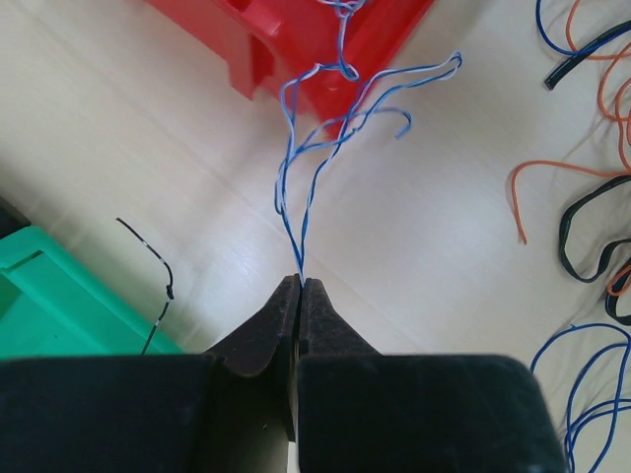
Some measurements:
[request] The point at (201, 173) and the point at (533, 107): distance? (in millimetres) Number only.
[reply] 207
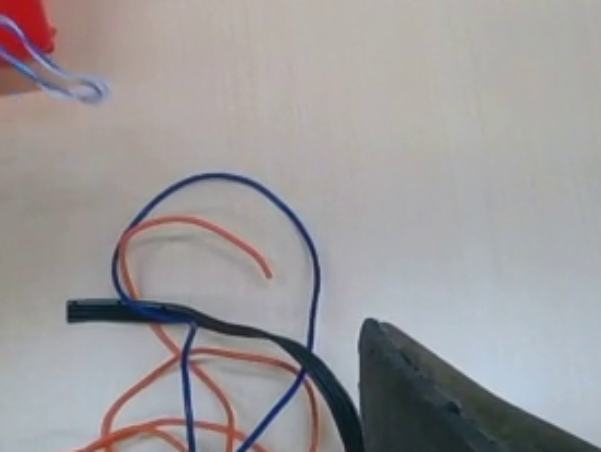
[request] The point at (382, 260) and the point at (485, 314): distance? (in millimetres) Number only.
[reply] 36
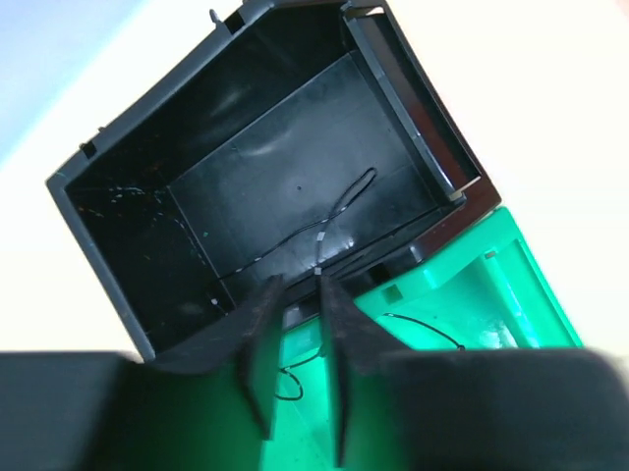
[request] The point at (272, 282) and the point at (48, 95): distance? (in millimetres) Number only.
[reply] 232
